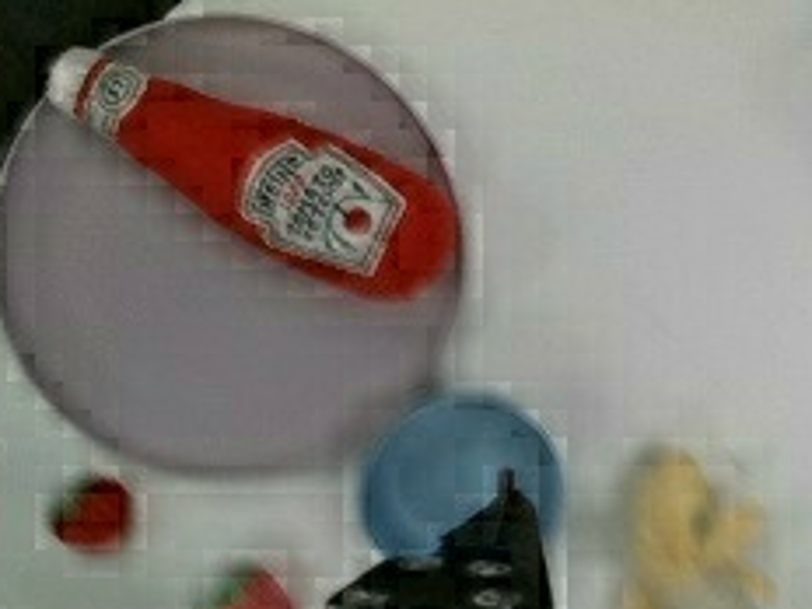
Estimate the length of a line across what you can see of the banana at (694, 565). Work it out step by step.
True span ≈ 8.3 cm
Edges: (621, 559), (764, 571)
Span in pixels = sqrt((764 - 621)^2 + (571 - 559)^2) = 144 px
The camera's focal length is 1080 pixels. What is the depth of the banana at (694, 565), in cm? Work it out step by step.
Distance from the camera = focal length * true span / span in pixels = 1080 * 8.3 / 144 = 62.2 cm
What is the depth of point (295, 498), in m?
0.609
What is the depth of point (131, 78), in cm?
58.2
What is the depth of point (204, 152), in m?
0.571
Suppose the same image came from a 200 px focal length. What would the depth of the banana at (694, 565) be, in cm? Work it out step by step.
Distance from the camera = focal length * true span / span in pixels = 200 * 8.3 / 144 = 11.5 cm
